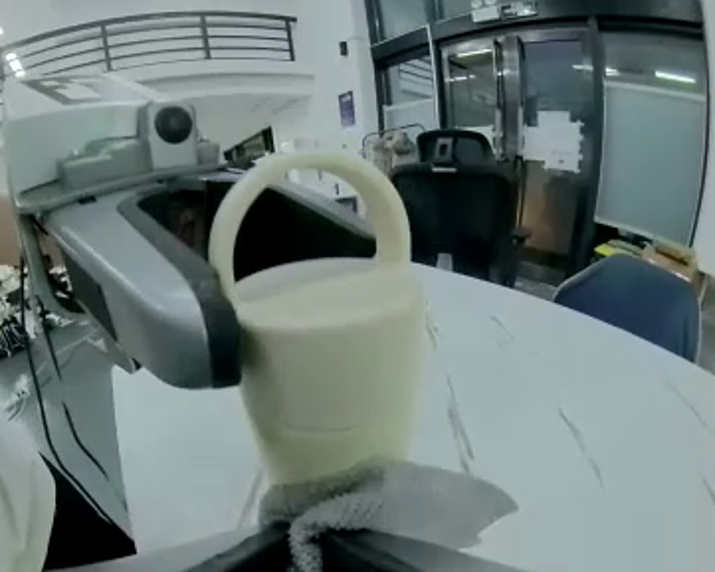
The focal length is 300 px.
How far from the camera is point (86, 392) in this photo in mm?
1437

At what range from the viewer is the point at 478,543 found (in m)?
0.152

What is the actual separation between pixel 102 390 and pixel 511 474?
7.446 ft

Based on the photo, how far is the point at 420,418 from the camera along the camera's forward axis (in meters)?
0.275

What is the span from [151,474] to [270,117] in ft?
19.726

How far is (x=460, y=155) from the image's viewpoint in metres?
1.177

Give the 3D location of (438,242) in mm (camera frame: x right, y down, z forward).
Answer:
(359, -199, 1374)

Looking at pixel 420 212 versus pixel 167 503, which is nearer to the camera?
pixel 167 503

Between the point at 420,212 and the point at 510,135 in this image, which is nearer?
the point at 420,212

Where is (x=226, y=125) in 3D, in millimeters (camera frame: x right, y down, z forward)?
(-2052, -2815, 4749)

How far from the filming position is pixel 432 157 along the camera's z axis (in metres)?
1.212

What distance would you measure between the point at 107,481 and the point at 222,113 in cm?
511.5

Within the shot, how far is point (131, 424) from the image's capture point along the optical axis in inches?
9.98

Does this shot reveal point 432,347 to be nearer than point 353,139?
Yes

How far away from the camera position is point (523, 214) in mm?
3065

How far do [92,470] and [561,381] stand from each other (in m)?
1.758

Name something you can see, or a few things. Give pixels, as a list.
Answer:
- container (327, 363)

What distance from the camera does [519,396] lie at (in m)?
0.302
